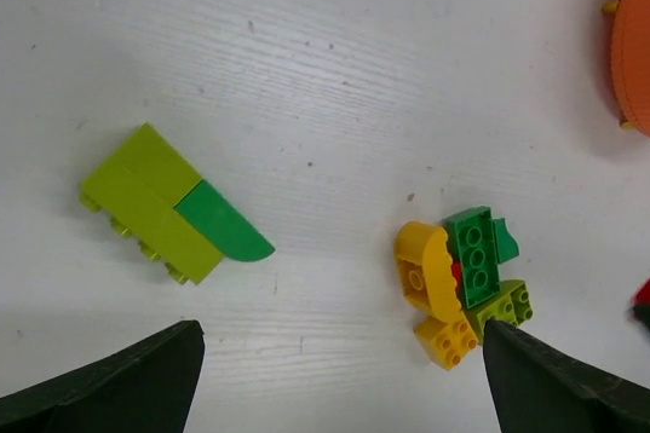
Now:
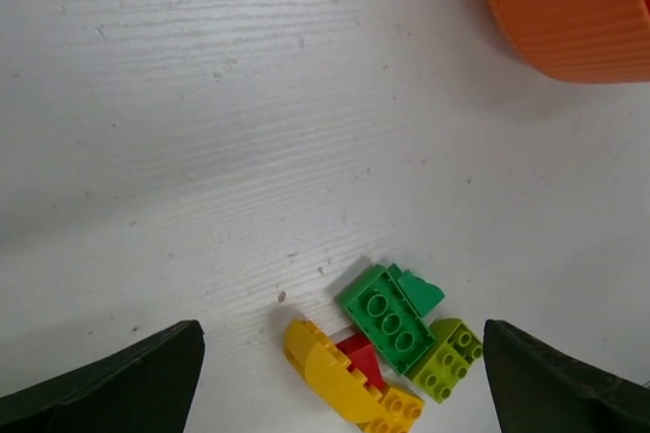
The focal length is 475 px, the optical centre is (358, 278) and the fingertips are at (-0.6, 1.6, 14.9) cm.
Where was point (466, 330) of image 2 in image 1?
[526, 290]
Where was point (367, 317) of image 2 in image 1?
[463, 244]
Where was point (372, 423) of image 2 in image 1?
[439, 335]
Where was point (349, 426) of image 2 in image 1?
[420, 331]
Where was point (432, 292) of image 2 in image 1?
[512, 246]
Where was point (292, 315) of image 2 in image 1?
[412, 216]
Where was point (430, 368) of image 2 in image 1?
[491, 310]
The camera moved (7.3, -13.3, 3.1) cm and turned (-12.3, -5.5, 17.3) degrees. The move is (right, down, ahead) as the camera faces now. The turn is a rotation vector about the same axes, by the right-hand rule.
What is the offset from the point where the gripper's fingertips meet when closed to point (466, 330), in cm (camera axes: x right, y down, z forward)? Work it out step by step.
Same point in image 1: (526, 290)
Lens distortion: small
Without the rotation = (526, 290) rotated by (12.3, 5.5, -17.3) degrees = (564, 125)
Parallax in y = 125 - 330 = -205 px
Pixels from centre = 125 - 278 = -153 px
Depth = (focal length * move down - pixels from centre * move ahead) / parallax = (475 * (-13.3) - (-153) * 3.1) / (-205) = (-6317.5 - (-474.3)) / (-205) = -5843.2 / (-205) = 28.5 cm
Right of the camera = (x - centre x) * depth / focal length = (466 - 358) * 28.5 / 475 = 6.5 cm
Down from the camera = (y - centre y) * depth / focal length = (330 - 278) * 28.5 / 475 = 3.1 cm
Offset = (right, down, depth) - fingertips = (6.5, 3.1, 28.5) - (-0.6, 1.6, 14.9) = (7.1, 1.5, 13.6) cm
If I closed now, would that point be between the fingertips? no
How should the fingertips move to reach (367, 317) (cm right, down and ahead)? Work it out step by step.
Same point in image 1: (463, 244)
Lens distortion: small
Without the rotation = (463, 244) rotated by (12.3, 5.5, -17.3) degrees = (486, 98)
Parallax in y = 98 - 317 = -219 px
Pixels from centre = 98 - 278 = -180 px
Depth = (focal length * move down - pixels from centre * move ahead) / parallax = (475 * (-13.3) - (-180) * 3.1) / (-219) = (-6317.5 - (-558)) / (-219) = -5759.5 / (-219) = 26.3 cm
Right of the camera = (x - centre x) * depth / focal length = (367 - 358) * 26.3 / 475 = 0.5 cm
Down from the camera = (y - centre y) * depth / focal length = (317 - 278) * 26.3 / 475 = 2.2 cm
Offset = (right, down, depth) - fingertips = (0.5, 2.2, 26.3) - (-0.6, 1.6, 14.9) = (1.1, 0.6, 11.4) cm
If I closed now, would that point be between the fingertips? no
